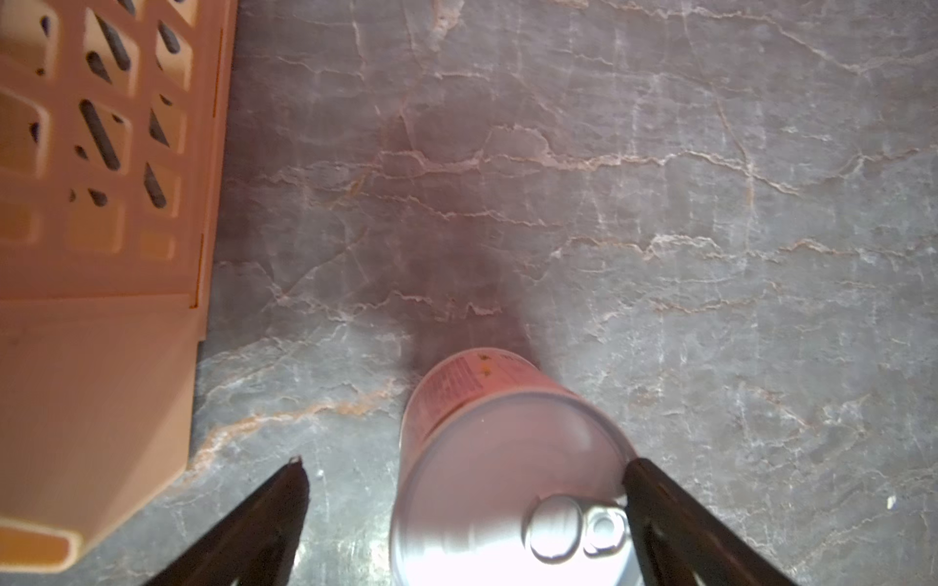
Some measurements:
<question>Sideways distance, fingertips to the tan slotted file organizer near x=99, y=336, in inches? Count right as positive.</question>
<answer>-3.9</answer>
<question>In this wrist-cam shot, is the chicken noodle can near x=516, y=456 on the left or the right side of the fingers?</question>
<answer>right</answer>
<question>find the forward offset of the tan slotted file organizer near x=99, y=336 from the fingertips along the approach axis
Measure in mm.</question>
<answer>11</answer>
